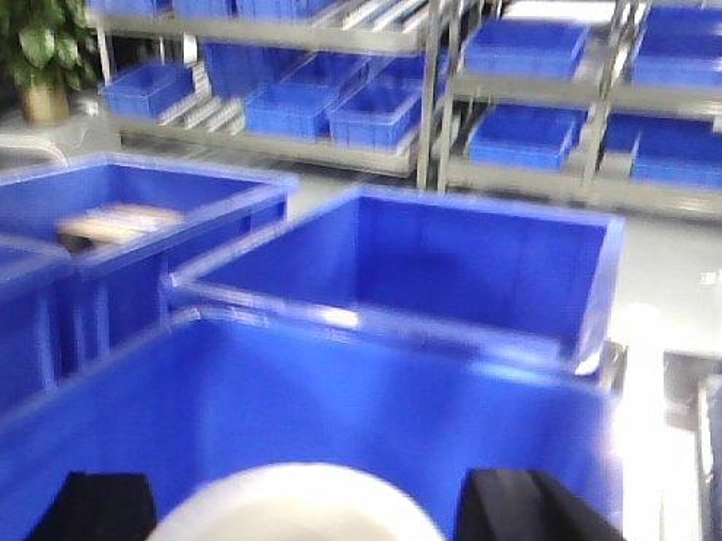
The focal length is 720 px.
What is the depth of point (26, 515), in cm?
42.1
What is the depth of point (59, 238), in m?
1.004
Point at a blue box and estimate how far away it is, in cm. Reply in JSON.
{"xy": [499, 277], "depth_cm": 94.0}
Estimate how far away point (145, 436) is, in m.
0.521
